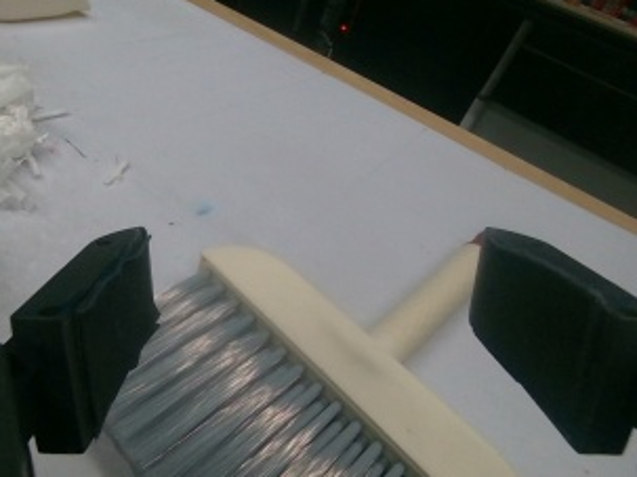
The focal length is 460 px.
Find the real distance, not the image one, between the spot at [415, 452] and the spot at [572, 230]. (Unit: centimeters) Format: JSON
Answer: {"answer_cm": 28.5}
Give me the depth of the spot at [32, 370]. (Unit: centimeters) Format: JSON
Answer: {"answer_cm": 6.2}
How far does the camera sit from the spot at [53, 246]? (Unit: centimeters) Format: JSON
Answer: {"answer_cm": 19.7}
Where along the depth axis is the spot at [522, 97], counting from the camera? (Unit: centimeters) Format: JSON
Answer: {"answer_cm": 157.9}
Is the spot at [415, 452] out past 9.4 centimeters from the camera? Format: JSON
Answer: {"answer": true}
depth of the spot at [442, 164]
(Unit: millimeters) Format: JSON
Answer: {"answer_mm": 394}
